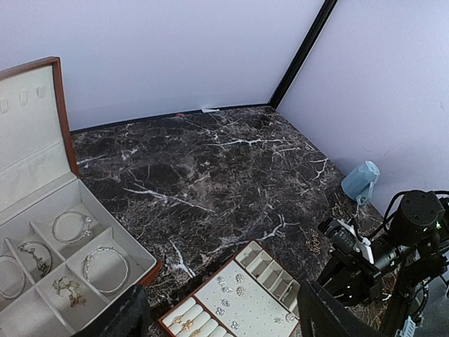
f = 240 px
Which direction, right or left, do you sweep the jewelry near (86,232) to get it farther from the gripper, as the camera sees it?
Options: right | left
-> left
After a quarter turn to the left, which edge would the jewelry be closer to, the bottom or top?
Options: bottom | top
-> bottom
